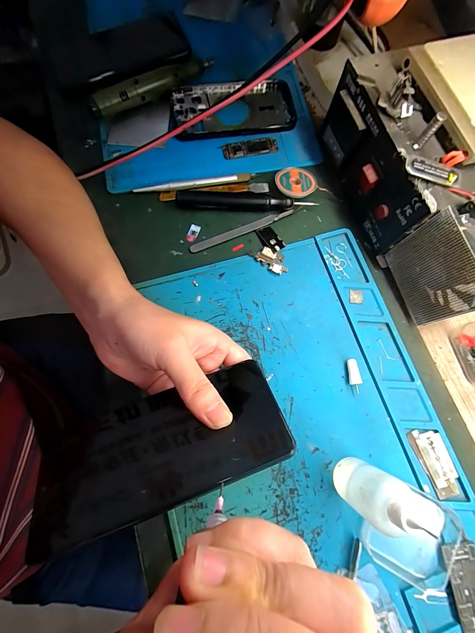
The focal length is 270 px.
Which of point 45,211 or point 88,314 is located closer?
point 88,314

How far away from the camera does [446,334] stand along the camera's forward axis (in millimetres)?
273

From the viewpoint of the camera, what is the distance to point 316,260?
282mm

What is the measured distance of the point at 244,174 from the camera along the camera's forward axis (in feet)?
0.986

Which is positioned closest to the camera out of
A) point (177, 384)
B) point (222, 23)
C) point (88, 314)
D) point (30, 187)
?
point (177, 384)

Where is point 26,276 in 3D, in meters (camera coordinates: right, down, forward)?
(-0.897, -0.172, 1.145)

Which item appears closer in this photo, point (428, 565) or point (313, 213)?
point (428, 565)

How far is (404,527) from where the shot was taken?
155mm

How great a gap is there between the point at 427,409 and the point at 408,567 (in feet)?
0.407

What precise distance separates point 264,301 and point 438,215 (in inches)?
6.15

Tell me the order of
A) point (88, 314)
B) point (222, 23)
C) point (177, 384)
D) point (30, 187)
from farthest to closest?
point (222, 23), point (30, 187), point (88, 314), point (177, 384)

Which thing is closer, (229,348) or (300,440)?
(229,348)

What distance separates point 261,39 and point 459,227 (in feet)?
1.136

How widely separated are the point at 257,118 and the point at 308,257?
0.182m

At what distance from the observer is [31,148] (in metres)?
0.243

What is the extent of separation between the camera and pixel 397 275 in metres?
0.269

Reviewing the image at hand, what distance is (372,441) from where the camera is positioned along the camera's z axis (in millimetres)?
240

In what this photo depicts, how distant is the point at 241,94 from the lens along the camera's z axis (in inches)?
12.46

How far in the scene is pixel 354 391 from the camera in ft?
0.819

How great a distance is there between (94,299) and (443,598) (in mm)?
354

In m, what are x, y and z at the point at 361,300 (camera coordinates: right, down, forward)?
(0.124, -0.016, 0.271)

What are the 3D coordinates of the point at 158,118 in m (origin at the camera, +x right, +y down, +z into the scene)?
(-0.091, -0.230, 0.312)

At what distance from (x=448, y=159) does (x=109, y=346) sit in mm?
294
